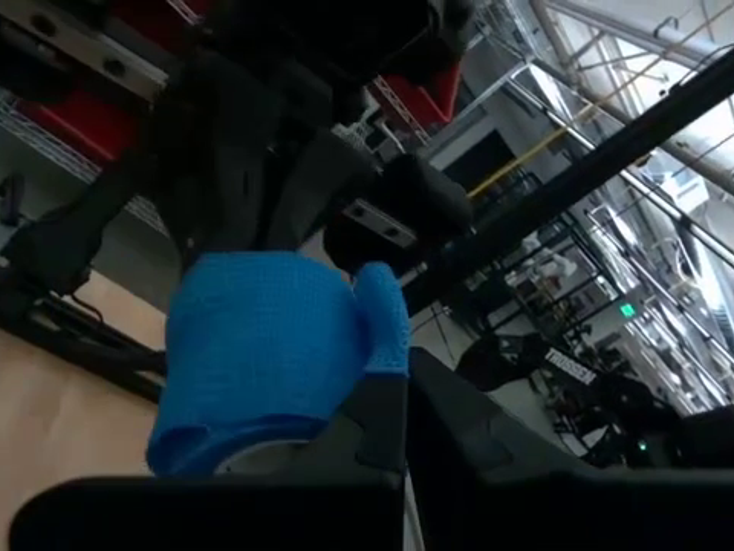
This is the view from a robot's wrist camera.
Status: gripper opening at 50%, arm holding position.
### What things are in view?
Blue fabric roll, black robot arms, red bins, wire shelving, green sign, wooden surface

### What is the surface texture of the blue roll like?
It has a fine, woven, fabric-like texture.

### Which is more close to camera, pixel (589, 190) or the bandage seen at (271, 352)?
the bandage seen at (271, 352)

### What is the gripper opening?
The gripper opening is at 50%.

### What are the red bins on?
The red bins are on wire shelving.

